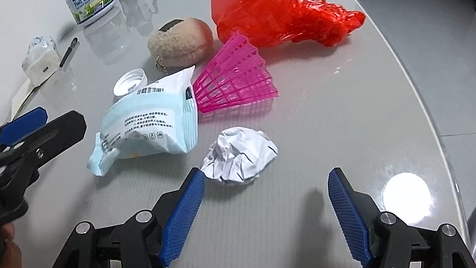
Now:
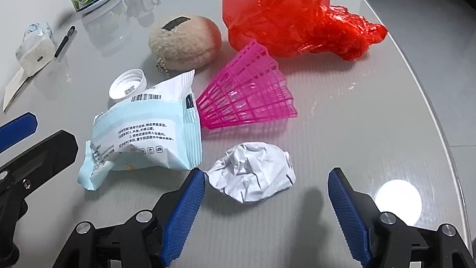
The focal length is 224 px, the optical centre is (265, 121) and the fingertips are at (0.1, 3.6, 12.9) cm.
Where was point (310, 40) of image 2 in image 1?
[291, 30]
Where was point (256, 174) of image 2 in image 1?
[245, 153]
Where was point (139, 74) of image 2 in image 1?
[140, 73]
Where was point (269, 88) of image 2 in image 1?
[250, 71]
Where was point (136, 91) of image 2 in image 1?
[138, 87]
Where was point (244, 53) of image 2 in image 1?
[228, 43]
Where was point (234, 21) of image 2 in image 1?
[221, 18]
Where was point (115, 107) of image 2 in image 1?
[122, 100]
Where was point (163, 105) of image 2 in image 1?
[165, 96]
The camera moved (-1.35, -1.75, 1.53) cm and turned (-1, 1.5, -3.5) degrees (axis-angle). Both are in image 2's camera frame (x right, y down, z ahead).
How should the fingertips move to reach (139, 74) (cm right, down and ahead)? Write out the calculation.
In image 1: (140, 73)
Lens distortion: too large to triangulate
Depth by eye ≈ 19.0 cm
Right of the camera ≈ -12.4 cm
Down from the camera ≈ -4.5 cm
From the fingertips = (right, down, depth) - fingertips = (-12.4, -4.5, 19.0) - (0.1, 3.6, 12.9) = (-12.5, -8.1, 6.1) cm
Between the fingers? no
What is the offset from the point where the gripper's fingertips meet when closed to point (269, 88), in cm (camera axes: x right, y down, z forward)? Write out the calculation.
In image 1: (250, 71)
Lens distortion: small
With the camera's turn undone = (250, 71) rotated by (1, -1.5, 3.5) degrees = (247, 66)
Parallax in x = 247 - 269 = -22 px
Pixels from centre = 247 - 265 = -18 px
Depth = (focal length × move right - pixels from centre × move ahead) / parallax = (224 × (-1.35) - (-18) × 1.53) / (-22) = (-302.4 - (-27.54)) / (-22) = -274.86 / (-22) = 12.5 cm
Right of the camera = (x - centre x) × depth / focal length = (269 - 265) × 12.5 / 224 = 0.2 cm
Down from the camera = (y - centre y) × depth / focal length = (88 - 121) × 12.5 / 224 = -1.8 cm
From the fingertips = (right, down, depth) - fingertips = (0.2, -1.8, 12.5) - (0.1, 3.6, 12.9) = (0.1, -5.4, -0.4) cm
Between the fingers? no
